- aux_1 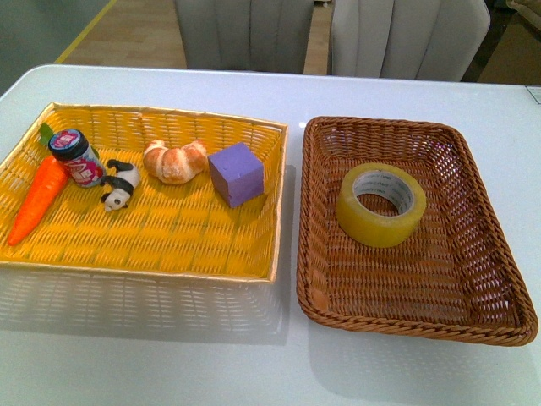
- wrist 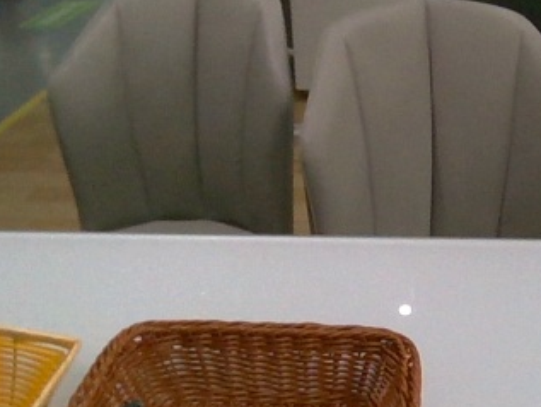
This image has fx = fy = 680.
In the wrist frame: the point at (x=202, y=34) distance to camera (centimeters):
120.2
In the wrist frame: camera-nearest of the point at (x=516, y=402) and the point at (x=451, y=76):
point at (x=516, y=402)
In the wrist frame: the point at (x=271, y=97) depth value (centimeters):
116.6
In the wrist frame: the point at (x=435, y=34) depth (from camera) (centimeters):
100.9
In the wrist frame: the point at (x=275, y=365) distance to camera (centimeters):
53.3
